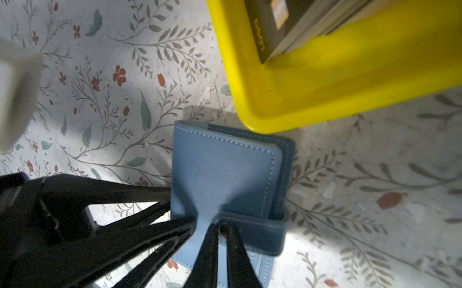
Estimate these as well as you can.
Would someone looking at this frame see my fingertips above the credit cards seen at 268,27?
No.
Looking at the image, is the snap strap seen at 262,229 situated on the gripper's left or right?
Right.
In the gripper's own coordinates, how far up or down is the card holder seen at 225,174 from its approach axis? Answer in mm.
Up: 28 mm.
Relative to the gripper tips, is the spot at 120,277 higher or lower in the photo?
Lower.
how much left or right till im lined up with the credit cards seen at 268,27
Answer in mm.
Right: 20 mm.
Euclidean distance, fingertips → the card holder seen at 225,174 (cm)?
3 cm.
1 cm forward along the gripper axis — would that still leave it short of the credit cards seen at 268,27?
Yes.
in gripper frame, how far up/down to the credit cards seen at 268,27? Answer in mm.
Up: 98 mm.
